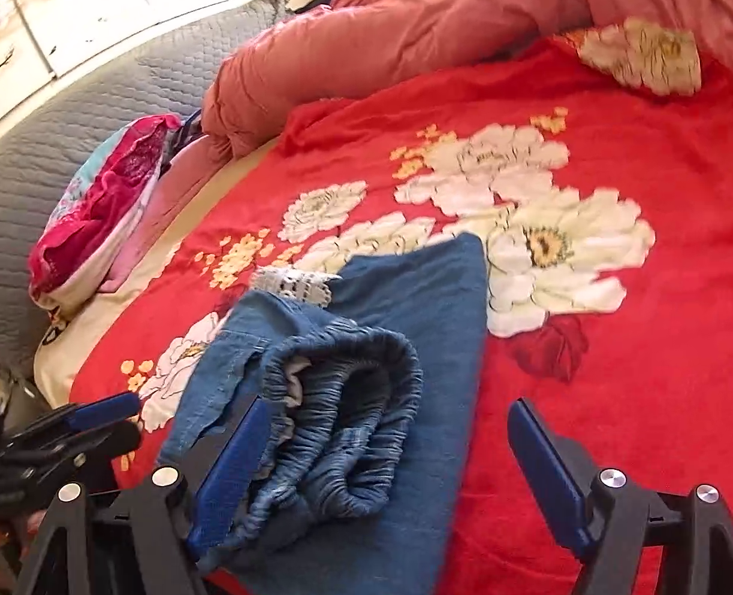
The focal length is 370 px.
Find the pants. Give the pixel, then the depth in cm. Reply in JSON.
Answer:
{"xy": [368, 393], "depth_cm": 15.9}

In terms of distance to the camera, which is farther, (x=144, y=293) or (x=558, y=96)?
(x=144, y=293)

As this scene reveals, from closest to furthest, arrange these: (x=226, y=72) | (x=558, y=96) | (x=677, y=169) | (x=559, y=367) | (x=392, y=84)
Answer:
(x=559, y=367), (x=677, y=169), (x=558, y=96), (x=392, y=84), (x=226, y=72)

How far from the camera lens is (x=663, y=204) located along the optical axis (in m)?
0.197

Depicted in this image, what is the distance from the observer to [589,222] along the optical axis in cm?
22.0

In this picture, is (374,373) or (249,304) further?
(249,304)

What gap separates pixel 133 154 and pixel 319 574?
1.028 m

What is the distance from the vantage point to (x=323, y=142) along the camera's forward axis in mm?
573

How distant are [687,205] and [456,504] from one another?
254 mm

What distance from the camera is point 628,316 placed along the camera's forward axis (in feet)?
0.521

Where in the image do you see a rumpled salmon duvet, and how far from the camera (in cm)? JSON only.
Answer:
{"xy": [452, 22], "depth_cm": 43.2}

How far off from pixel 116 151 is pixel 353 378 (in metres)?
1.003

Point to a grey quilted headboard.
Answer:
(33,142)

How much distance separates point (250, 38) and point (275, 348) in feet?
6.160

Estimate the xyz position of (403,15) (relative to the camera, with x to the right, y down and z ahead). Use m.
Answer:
(0.053, -0.475, 0.484)

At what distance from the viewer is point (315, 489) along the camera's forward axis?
0.128 meters

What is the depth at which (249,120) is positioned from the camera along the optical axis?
781mm

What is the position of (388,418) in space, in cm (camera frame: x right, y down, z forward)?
(0.9, 5.2, 15.3)

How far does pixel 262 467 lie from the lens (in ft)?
0.431

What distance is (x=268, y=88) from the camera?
687mm
